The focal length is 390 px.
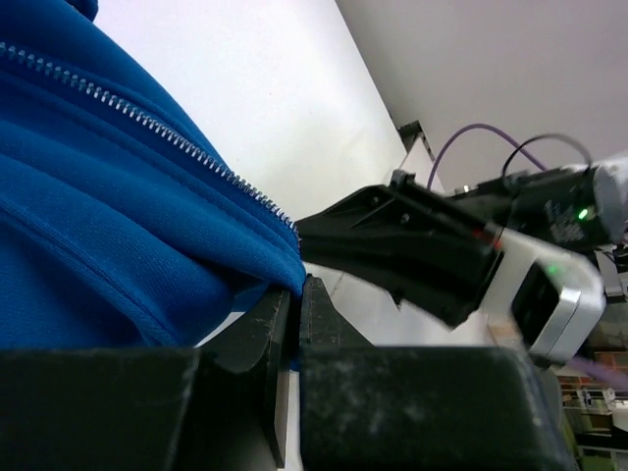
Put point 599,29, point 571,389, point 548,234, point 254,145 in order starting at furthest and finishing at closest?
point 571,389
point 599,29
point 254,145
point 548,234

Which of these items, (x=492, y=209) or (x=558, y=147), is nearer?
(x=492, y=209)

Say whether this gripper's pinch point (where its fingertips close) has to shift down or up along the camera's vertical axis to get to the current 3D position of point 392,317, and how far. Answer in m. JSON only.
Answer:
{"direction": "down", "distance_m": 0.102}

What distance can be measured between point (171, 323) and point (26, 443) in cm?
9.4

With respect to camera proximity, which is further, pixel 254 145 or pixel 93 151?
pixel 254 145

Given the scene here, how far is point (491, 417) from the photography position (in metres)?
0.03

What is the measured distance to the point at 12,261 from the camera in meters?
0.11

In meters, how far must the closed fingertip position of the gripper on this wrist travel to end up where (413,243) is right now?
0.12

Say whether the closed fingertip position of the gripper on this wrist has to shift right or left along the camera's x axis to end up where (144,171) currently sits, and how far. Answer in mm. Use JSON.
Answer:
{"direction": "left", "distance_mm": 52}

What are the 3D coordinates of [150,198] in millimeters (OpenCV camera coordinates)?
(-53, -12, 122)

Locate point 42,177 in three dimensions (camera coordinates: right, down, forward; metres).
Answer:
(-0.085, -0.018, 0.118)

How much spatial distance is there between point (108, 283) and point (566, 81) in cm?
79.4

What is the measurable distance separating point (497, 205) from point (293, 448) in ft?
0.94

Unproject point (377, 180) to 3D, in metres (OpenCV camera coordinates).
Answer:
(0.098, -0.092, 0.635)

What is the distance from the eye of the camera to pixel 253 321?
0.10 meters

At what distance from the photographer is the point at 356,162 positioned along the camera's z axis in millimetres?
594

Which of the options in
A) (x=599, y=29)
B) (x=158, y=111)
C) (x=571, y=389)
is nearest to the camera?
(x=158, y=111)

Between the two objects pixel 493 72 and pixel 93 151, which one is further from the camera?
pixel 493 72

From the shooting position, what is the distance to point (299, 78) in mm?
524

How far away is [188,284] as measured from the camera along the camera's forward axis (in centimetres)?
12.0

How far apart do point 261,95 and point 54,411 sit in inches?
18.06

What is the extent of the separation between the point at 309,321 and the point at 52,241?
0.256 feet

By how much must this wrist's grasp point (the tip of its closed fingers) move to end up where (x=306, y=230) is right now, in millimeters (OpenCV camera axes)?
(-1, -22, 102)

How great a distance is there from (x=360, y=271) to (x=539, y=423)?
227 mm

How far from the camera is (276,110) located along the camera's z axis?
46.6 cm

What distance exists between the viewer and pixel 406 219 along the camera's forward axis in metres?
0.26

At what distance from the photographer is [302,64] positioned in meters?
0.54
